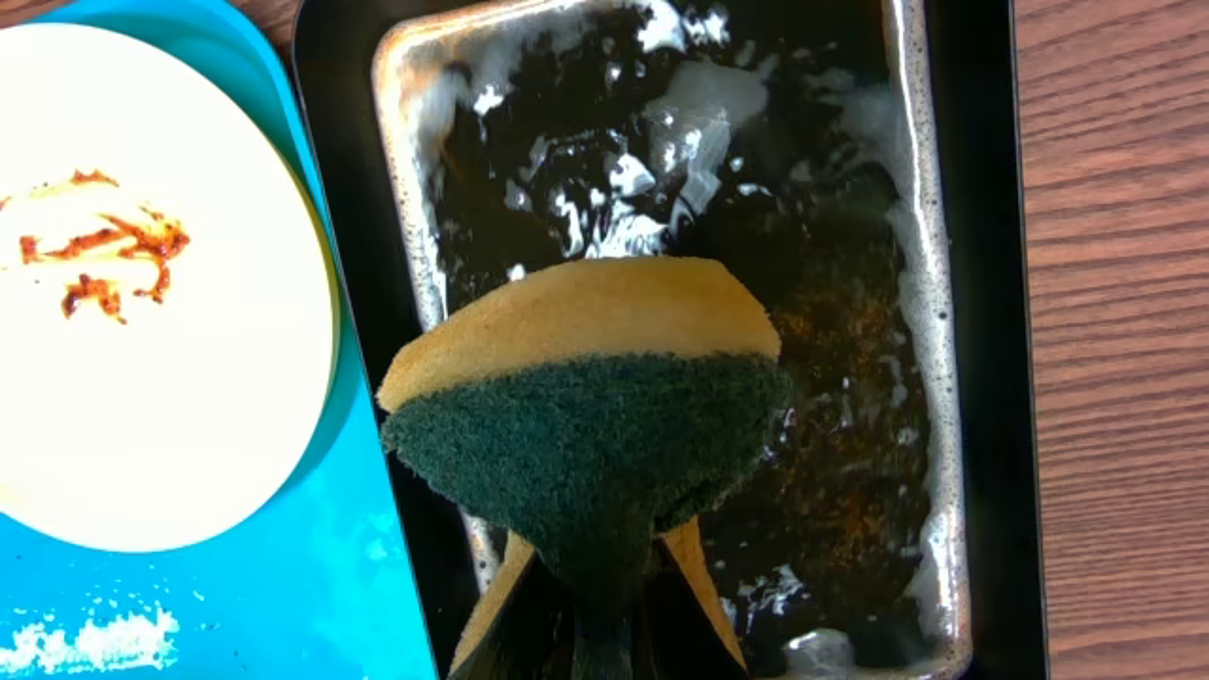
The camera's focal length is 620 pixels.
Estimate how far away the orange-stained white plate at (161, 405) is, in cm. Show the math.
True size ~ 18.2 cm
Edges: (168, 55), (168, 548)
Apparent size = 548 - 55 = 493 px
Depth = focal length * true size / apparent size = 620 * 18.2 / 493 = 22.9 cm
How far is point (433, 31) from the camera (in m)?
0.20
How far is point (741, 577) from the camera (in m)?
0.22
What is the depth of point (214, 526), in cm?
23.5
